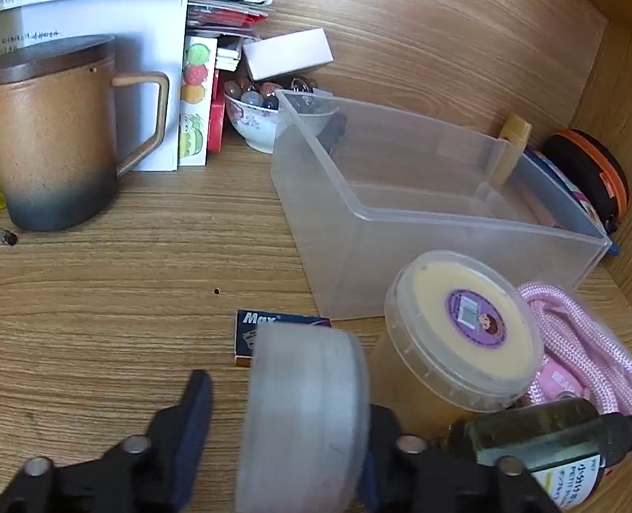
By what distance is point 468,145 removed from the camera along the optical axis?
0.31 metres

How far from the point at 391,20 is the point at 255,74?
0.588ft

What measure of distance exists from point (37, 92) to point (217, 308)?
0.15 metres

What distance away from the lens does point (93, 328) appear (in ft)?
0.45

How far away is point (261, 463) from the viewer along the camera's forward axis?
0.07 metres

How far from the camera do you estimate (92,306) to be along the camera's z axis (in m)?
0.15

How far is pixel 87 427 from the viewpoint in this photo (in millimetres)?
103

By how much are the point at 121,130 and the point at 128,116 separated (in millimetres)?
11

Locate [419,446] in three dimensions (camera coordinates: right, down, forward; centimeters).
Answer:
(2.7, 4.5, 7.3)

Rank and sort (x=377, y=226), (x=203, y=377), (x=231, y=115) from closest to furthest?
1. (x=203, y=377)
2. (x=377, y=226)
3. (x=231, y=115)

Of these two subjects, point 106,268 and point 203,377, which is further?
point 106,268

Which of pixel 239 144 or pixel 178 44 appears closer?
pixel 178 44

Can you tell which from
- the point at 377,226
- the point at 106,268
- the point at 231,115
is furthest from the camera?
the point at 231,115

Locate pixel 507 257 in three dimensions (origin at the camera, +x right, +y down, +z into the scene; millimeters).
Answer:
(112, -2, 179)

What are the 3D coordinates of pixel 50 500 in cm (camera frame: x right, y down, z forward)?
(-5.6, 5.2, 4.4)

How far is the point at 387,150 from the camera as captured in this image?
29.2 centimetres

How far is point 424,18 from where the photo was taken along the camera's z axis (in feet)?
1.02

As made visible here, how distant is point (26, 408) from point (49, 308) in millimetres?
56

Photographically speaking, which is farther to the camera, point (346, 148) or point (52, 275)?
point (346, 148)

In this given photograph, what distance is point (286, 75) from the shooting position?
10.95 inches

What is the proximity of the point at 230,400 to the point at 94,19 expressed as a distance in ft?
0.81

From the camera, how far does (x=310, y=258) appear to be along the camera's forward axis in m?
0.19

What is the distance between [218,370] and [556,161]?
50.1 cm
